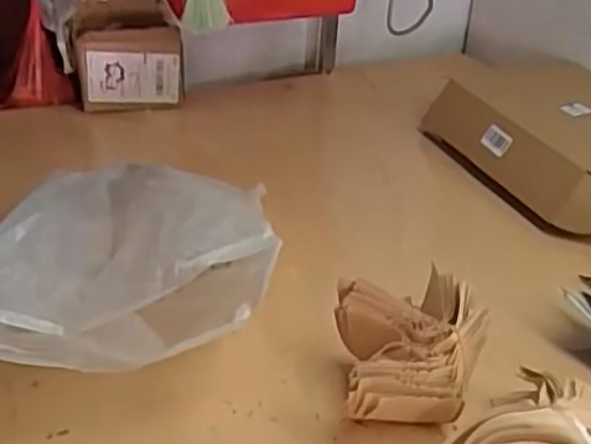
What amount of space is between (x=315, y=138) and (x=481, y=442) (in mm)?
739

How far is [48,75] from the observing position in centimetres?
122.1

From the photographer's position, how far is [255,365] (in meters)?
0.699

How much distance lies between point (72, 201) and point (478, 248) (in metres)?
0.498

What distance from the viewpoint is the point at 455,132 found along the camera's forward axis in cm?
113.7

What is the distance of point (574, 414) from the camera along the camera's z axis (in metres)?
0.540

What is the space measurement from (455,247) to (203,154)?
1.342 ft

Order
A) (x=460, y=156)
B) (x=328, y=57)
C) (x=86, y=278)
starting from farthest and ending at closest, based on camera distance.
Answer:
1. (x=328, y=57)
2. (x=460, y=156)
3. (x=86, y=278)

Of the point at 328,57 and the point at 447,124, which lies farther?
the point at 328,57

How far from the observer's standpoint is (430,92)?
4.087ft

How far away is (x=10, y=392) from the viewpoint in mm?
666

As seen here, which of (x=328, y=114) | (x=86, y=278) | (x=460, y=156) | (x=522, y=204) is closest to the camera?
(x=86, y=278)

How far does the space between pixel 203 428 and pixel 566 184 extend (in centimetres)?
56.1

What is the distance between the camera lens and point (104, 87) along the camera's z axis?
116.2 cm

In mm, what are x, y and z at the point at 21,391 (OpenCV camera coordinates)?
(-235, 148, 667)

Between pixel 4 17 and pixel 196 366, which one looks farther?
pixel 4 17

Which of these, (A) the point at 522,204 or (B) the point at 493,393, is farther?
(A) the point at 522,204

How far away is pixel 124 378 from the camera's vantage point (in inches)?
26.77

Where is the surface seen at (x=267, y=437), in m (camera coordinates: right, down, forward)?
(-0.023, 0.183, 0.623)

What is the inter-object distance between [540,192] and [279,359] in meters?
0.454

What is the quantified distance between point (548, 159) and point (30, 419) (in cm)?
68.8

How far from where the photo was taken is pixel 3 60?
132.8cm

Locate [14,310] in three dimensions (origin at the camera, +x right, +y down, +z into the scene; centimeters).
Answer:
(-22.1, 7.1, 61.4)
